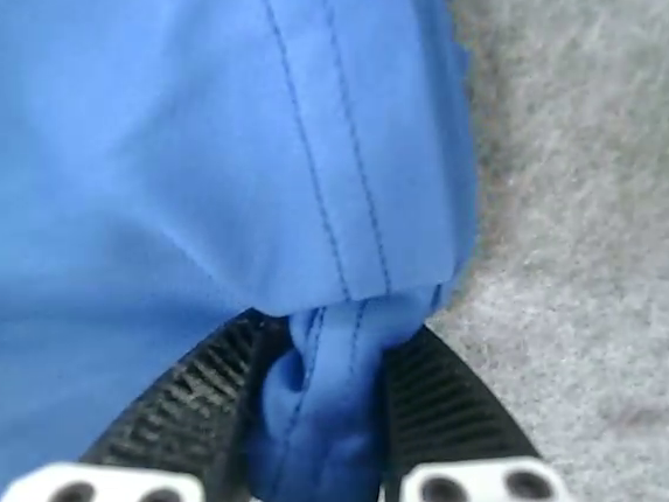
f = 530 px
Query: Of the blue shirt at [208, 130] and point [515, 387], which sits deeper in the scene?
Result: Point [515, 387]
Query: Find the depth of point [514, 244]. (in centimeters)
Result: ~10.4 centimeters
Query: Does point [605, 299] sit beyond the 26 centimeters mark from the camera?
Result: Nope
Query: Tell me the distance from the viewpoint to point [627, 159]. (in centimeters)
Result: ~9.4 centimeters
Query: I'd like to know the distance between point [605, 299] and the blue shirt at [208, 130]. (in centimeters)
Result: ~8.6 centimeters
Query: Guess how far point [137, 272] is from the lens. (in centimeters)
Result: ~12.3 centimeters
